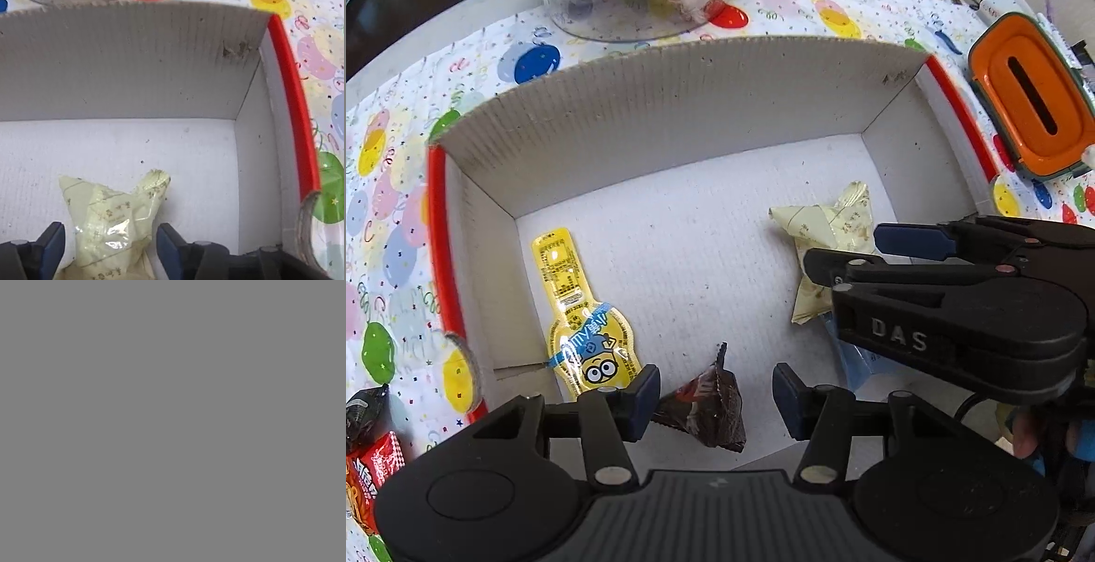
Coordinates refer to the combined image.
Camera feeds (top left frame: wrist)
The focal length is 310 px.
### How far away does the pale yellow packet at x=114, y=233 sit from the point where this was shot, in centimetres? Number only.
14.8

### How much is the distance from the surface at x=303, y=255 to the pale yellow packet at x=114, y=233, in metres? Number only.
0.092

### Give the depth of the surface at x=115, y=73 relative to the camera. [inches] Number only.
7.1

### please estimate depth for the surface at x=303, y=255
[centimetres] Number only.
9.9

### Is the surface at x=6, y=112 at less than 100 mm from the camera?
nope

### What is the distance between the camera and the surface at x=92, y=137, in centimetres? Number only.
22.1

